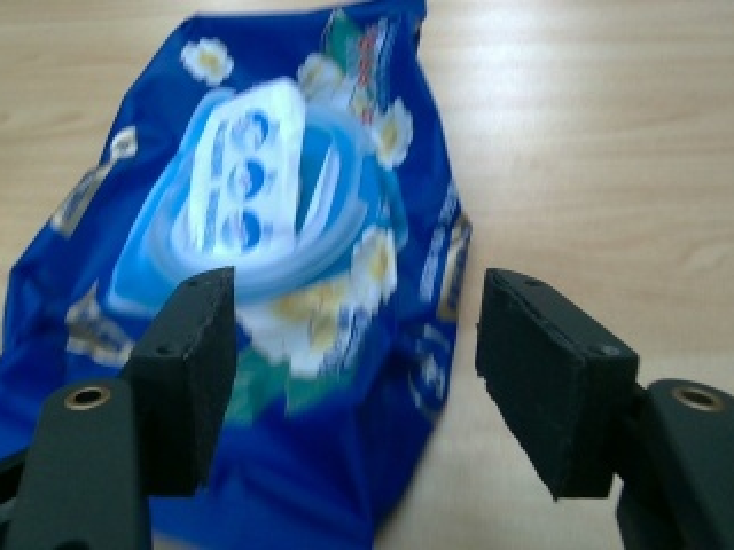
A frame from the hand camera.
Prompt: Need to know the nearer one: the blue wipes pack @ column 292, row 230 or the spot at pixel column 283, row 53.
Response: Of the two, the blue wipes pack @ column 292, row 230 and the spot at pixel column 283, row 53, the one nearest the camera is the blue wipes pack @ column 292, row 230.

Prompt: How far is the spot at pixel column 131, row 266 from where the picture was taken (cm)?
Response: Seen from the camera, the spot at pixel column 131, row 266 lies at a depth of 16.1 cm.

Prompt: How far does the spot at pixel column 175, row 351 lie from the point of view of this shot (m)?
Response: Seen from the camera, the spot at pixel column 175, row 351 lies at a depth of 0.069 m.

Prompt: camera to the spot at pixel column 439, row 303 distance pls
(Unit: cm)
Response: Looking through the camera, the spot at pixel column 439, row 303 is about 16.0 cm away.

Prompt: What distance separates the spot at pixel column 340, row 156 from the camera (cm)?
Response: Relative to the camera, the spot at pixel column 340, row 156 sits at a depth of 17.0 cm.

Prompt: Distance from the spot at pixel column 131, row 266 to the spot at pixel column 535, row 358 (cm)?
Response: The estimated distance from the spot at pixel column 131, row 266 to the spot at pixel column 535, row 358 is 13.2 cm.

